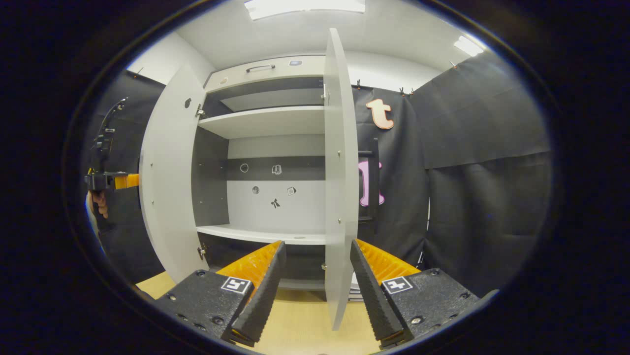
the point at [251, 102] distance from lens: 593 mm
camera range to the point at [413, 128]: 959 mm
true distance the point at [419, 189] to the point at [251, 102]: 1170 mm
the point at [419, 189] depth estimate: 936 mm
